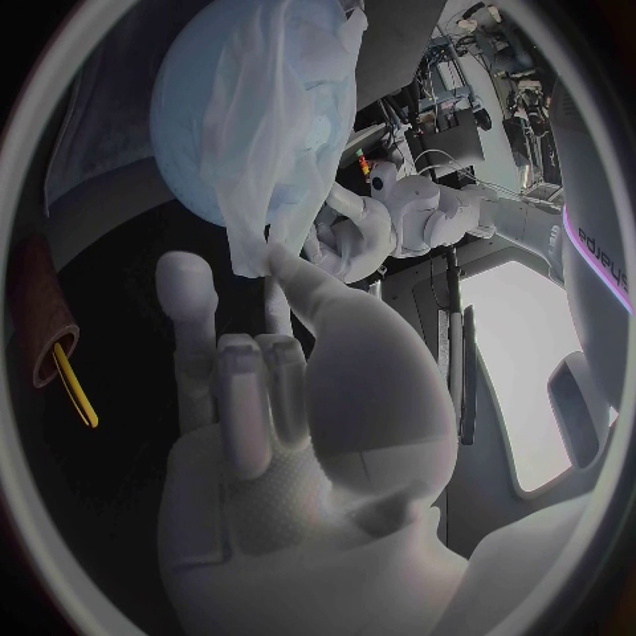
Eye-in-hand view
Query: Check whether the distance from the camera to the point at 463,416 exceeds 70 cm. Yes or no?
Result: No
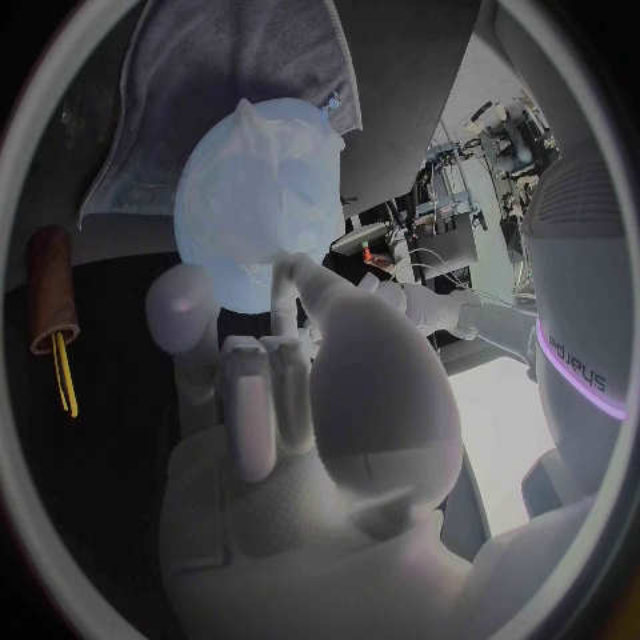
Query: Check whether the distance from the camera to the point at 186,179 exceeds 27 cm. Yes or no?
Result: No
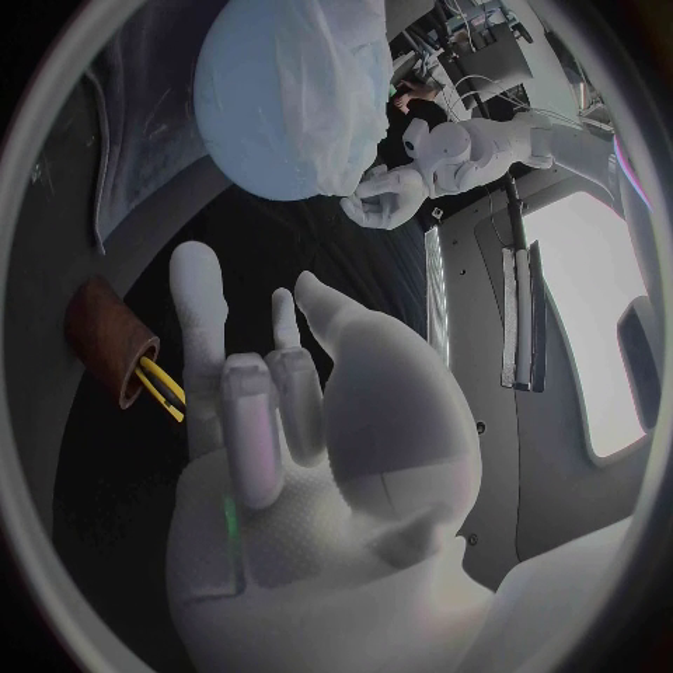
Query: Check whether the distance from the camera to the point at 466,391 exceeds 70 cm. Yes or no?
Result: Yes
